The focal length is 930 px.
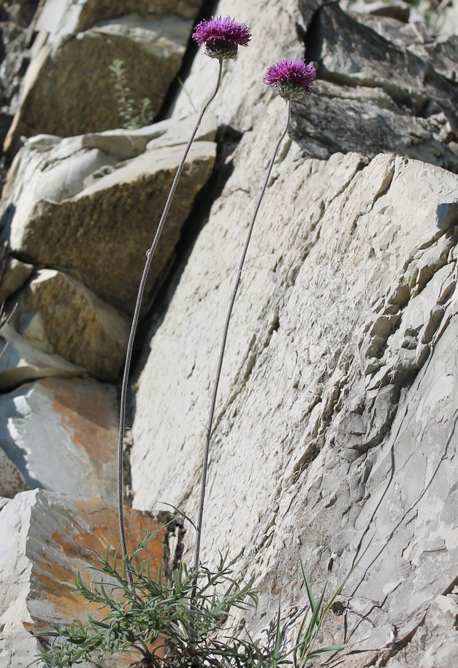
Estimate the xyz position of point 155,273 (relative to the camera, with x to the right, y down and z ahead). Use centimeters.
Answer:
(-43, -36, 541)

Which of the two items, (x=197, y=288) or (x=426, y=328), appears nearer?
(x=426, y=328)

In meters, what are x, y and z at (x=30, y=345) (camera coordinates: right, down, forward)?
(-1.12, 0.06, 5.19)

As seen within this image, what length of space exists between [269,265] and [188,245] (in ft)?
3.97

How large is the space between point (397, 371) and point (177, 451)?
1.50 metres

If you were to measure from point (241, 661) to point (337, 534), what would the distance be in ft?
1.71

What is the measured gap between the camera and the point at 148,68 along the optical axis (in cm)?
647

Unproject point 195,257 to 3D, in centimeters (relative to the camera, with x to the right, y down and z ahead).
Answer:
(-19, -42, 514)

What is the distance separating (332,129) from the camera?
474 centimetres

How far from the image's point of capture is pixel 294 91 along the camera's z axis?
360 cm

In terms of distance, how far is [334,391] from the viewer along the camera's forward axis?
3.36 m

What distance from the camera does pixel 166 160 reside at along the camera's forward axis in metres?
5.28

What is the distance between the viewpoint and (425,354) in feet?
10.1

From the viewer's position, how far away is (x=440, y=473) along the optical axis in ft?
9.13

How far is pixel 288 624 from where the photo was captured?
304 centimetres

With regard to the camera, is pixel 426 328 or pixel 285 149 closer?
pixel 426 328

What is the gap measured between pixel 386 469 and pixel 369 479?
8cm

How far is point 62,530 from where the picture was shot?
12.7 feet

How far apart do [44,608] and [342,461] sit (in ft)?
4.12

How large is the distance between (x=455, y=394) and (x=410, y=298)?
1.62 ft

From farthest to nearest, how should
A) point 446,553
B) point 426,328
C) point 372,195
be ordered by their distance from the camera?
point 372,195
point 426,328
point 446,553

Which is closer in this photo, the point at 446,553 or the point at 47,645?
the point at 446,553

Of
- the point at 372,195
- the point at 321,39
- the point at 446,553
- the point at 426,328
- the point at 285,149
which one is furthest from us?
the point at 321,39
